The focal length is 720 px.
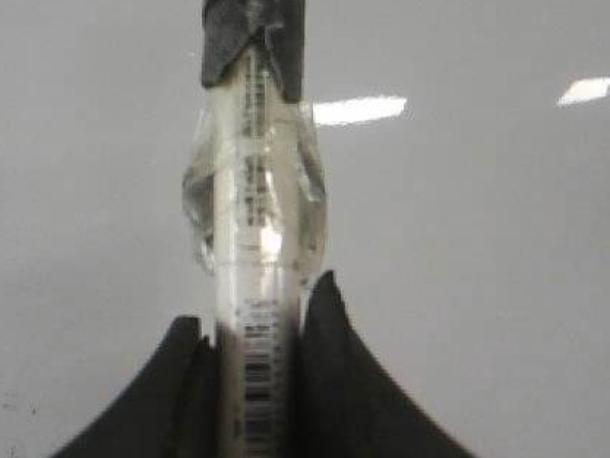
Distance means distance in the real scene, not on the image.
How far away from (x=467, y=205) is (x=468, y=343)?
0.172ft

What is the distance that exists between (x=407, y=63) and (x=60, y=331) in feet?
0.51

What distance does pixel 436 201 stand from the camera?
10.66 inches

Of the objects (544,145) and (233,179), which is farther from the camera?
(544,145)

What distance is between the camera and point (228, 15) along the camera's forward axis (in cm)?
13.3

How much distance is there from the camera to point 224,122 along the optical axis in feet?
0.43

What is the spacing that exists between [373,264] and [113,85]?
0.369ft

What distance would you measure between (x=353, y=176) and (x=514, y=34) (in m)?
0.08

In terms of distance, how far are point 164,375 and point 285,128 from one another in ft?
0.17

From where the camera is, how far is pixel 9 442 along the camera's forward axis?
9.47 inches

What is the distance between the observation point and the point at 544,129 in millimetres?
279

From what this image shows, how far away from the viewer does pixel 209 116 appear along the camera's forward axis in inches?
5.28

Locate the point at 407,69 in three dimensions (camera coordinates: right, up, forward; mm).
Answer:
(37, 58, 263)

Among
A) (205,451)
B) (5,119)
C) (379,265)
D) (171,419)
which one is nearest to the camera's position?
(171,419)

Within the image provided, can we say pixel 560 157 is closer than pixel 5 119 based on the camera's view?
No

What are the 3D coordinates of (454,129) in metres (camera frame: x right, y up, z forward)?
(0.055, 0.037, 0.270)

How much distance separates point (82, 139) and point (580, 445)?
0.22 m

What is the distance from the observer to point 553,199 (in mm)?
283

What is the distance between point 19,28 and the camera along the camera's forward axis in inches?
9.00

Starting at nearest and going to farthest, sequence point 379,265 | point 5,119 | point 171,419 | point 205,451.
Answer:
point 171,419 → point 205,451 → point 5,119 → point 379,265

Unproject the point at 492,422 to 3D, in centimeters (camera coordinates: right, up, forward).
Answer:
(7.2, -7.4, 28.5)

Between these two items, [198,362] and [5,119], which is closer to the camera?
[198,362]

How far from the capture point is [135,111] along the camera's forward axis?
24.0 cm
